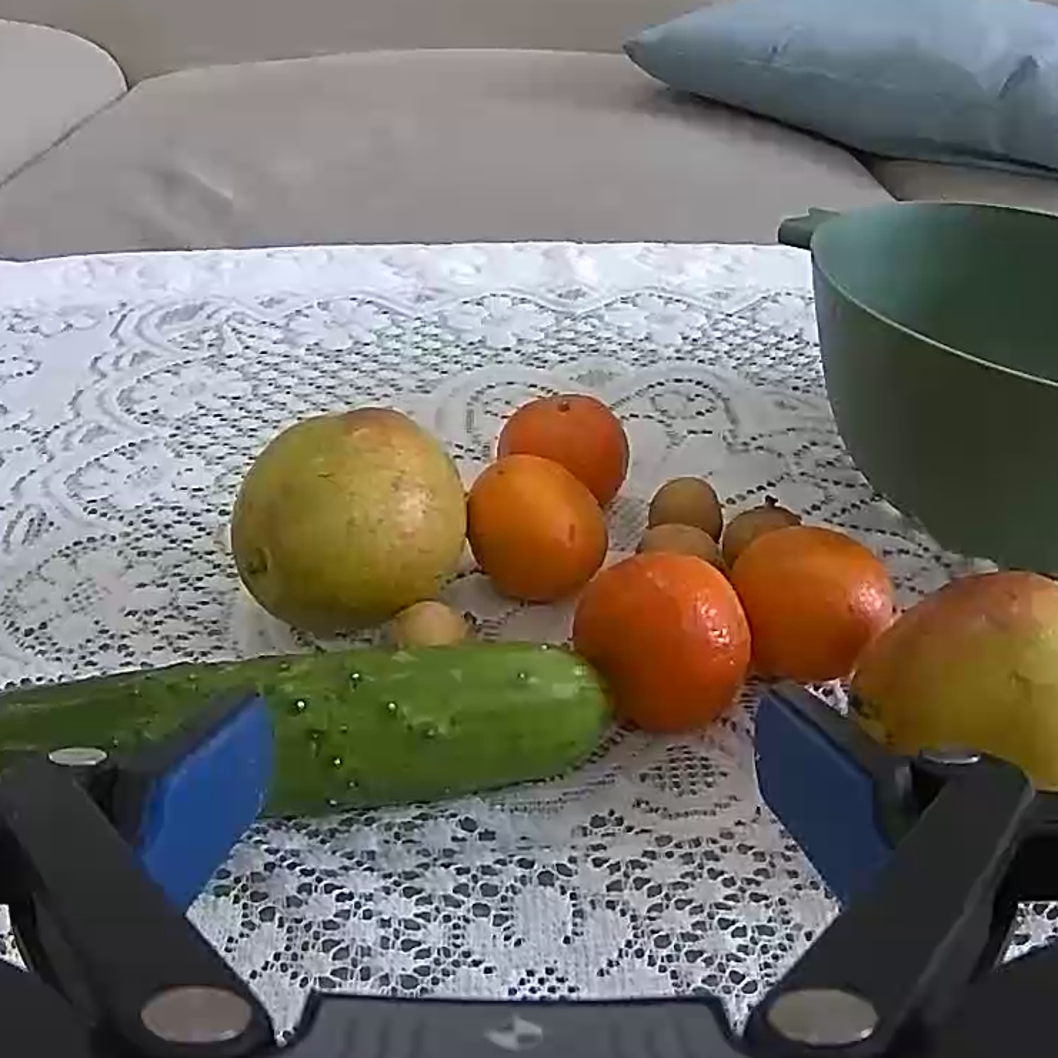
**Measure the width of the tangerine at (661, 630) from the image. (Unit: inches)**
1.5 in.

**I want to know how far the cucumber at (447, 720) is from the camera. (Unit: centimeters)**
23.5 cm.

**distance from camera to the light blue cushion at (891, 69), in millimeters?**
756 mm.

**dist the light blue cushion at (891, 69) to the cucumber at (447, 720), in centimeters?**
70.5 cm.

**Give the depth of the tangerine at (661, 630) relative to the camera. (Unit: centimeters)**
25.5 cm.

